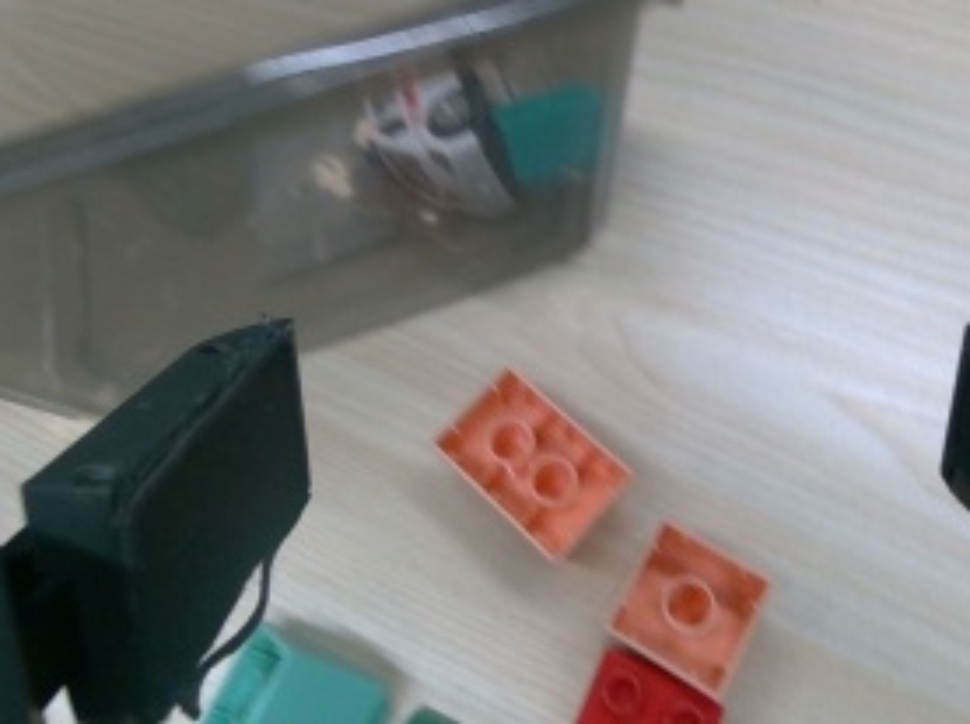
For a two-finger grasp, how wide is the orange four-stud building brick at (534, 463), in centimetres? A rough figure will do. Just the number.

3

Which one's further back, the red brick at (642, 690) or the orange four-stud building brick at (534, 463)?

orange four-stud building brick

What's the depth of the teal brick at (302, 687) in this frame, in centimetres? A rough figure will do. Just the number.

18

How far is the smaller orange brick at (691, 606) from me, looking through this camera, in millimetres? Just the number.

190

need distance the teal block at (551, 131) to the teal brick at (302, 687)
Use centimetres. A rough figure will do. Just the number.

15

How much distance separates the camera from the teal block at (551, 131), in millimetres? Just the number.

189

